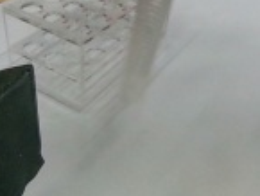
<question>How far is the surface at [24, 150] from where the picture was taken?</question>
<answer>~3.6 in.</answer>
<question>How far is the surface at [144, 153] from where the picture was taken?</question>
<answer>~12.3 in.</answer>
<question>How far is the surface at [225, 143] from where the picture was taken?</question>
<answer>~12.8 in.</answer>
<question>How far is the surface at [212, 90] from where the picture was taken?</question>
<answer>~14.7 in.</answer>
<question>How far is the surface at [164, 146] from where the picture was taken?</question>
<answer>~12.5 in.</answer>
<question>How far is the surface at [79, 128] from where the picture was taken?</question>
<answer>~12.9 in.</answer>
